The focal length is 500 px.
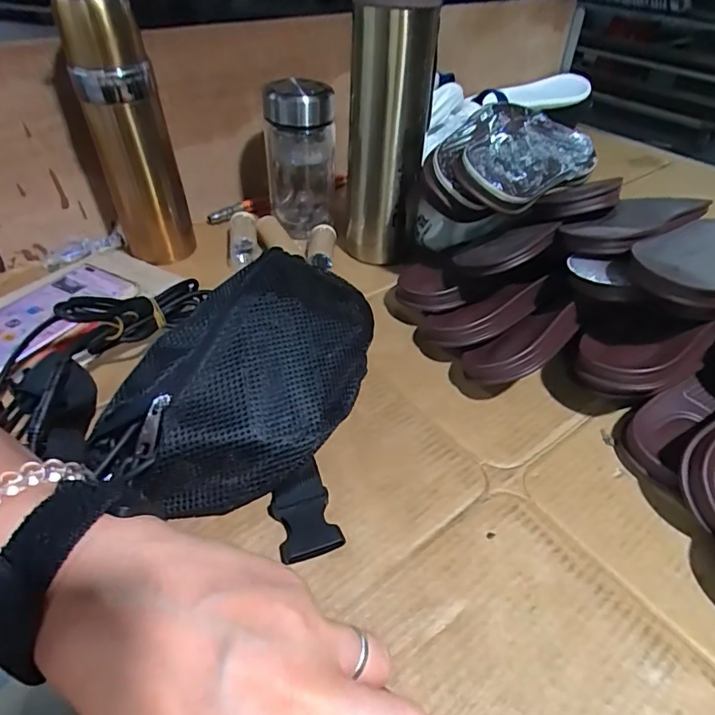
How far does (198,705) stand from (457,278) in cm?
39.1

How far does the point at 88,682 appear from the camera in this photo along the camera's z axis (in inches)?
6.05

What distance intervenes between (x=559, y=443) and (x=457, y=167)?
10.09 inches

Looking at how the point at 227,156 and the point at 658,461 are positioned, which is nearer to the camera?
the point at 658,461

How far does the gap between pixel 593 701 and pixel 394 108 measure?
0.480 m

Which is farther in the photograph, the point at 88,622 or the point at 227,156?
the point at 227,156

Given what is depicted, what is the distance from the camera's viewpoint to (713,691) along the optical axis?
26.4 cm

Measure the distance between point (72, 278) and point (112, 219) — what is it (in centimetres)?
10.6

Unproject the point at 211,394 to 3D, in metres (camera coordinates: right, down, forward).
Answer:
(-0.098, 0.025, 0.338)

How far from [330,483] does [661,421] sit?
0.263 meters

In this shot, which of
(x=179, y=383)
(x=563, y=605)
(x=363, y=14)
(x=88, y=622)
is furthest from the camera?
(x=363, y=14)

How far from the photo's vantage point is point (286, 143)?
0.550m

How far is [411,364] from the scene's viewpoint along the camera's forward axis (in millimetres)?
461

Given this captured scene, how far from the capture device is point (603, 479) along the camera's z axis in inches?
14.52

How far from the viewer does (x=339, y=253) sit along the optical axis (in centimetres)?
59.9

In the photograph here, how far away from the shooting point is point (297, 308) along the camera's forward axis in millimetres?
384

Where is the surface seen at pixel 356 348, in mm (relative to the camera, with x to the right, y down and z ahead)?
(-1, -7, 402)

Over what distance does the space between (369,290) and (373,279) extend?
0.018 metres

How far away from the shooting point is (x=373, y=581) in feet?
1.020

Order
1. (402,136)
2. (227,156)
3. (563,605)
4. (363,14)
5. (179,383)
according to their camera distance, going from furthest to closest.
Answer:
(227,156) → (402,136) → (363,14) → (179,383) → (563,605)

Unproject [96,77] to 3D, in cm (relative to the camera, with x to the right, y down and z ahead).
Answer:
(-22.3, -24.0, 43.9)

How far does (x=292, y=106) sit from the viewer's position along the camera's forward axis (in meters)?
0.515

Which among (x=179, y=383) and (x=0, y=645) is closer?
(x=0, y=645)
